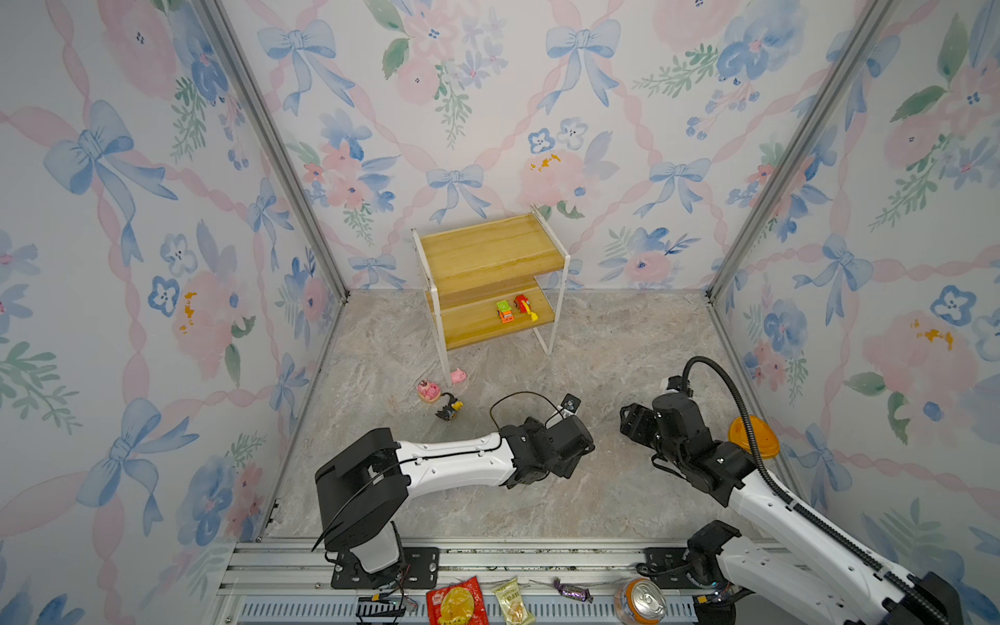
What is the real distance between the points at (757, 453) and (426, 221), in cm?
91.4
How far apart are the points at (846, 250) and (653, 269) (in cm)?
48.1
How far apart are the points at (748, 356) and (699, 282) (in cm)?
27.8
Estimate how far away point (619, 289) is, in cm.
127.6
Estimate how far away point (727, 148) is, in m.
0.92
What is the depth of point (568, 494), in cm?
84.8
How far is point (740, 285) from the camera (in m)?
1.15
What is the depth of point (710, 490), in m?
0.56
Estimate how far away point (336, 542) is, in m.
0.43
